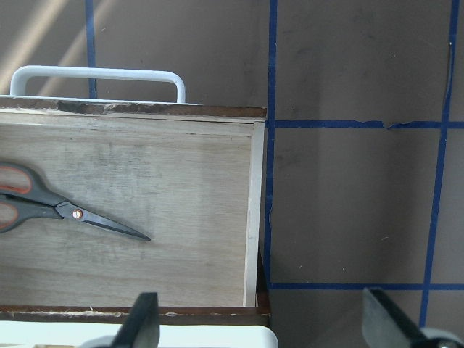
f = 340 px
| the scissors left-right relation to gripper | left |
| gripper line to the scissors, vertical (wrist cam) | up: 0.012 metres |
| the scissors axial distance ahead of gripper | 0.193 metres |
